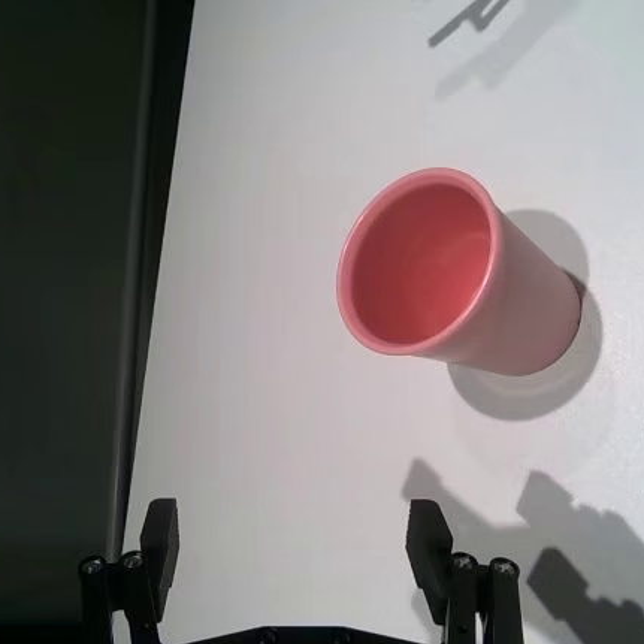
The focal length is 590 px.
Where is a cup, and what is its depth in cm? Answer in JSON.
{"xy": [456, 284], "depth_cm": 24.8}
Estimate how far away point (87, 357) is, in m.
0.959
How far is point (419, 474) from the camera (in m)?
0.275
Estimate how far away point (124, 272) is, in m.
1.051
